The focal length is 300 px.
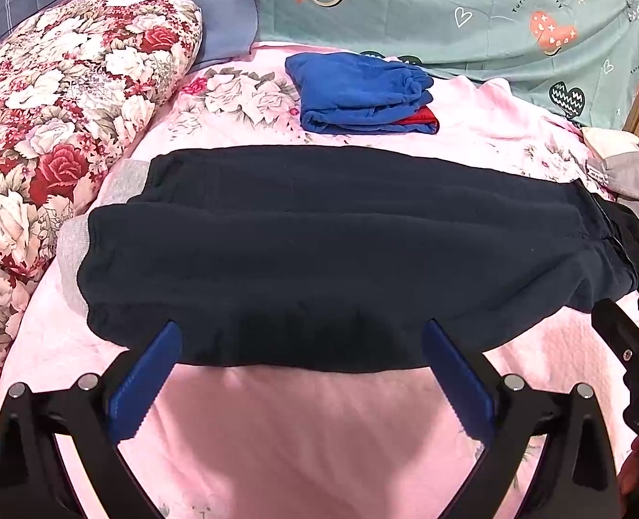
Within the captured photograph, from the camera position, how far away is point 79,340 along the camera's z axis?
0.172 m

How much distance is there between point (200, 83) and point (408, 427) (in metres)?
0.548

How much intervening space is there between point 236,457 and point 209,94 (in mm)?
471

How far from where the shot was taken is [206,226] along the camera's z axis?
0.642 feet

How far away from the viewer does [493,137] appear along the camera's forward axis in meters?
0.408

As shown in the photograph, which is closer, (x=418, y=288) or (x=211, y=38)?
(x=418, y=288)

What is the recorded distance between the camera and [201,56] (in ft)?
1.421

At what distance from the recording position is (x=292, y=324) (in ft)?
0.609

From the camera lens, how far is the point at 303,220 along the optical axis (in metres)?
0.212

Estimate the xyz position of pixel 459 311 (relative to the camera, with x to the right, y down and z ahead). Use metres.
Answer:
(0.109, 0.041, 0.209)

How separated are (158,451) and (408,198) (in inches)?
11.85

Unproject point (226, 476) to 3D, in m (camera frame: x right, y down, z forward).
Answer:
(-0.052, 0.131, 0.134)

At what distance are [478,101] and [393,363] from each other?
20.63 inches

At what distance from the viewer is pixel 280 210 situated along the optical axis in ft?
0.873

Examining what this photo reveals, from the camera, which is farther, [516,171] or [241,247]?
[516,171]

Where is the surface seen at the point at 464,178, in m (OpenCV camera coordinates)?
(0.179, -0.096, 0.321)

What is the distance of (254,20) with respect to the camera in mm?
402

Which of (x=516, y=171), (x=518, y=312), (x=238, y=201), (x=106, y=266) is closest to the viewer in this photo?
(x=106, y=266)

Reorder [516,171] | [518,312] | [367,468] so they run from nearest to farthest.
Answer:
[367,468] < [518,312] < [516,171]

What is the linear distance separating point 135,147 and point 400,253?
35.7 centimetres

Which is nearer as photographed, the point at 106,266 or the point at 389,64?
the point at 106,266

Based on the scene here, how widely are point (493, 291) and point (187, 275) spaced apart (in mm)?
240

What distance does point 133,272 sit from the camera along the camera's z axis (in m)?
0.180
